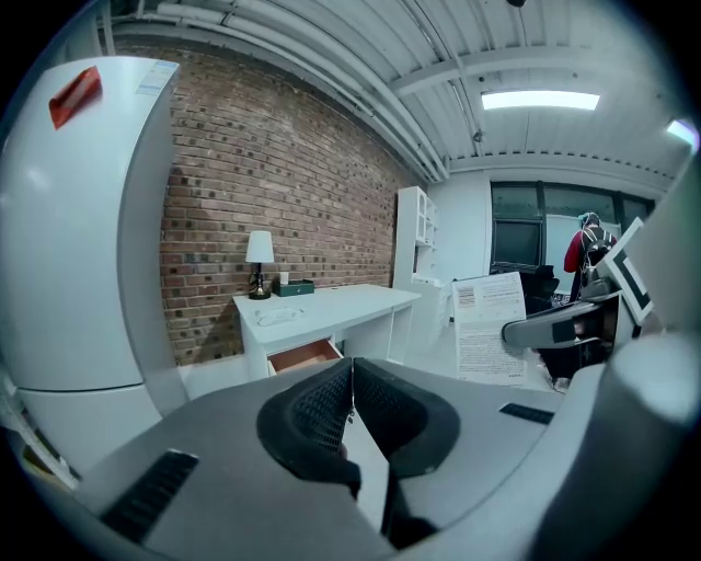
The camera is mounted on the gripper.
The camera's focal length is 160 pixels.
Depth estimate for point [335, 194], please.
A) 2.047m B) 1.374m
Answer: B) 1.374m
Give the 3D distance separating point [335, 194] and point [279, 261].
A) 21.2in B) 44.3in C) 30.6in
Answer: C) 30.6in
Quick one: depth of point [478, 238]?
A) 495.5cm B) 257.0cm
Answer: B) 257.0cm
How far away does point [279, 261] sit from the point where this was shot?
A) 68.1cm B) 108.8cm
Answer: B) 108.8cm
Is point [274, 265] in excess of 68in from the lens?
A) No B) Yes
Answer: A) No
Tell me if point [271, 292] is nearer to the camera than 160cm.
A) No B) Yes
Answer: B) Yes
